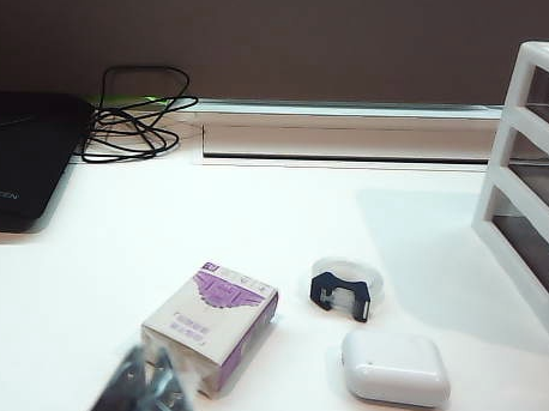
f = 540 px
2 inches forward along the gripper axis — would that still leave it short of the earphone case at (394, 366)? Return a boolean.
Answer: True
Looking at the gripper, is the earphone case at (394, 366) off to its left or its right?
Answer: right
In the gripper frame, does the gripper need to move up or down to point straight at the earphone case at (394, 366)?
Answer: Down
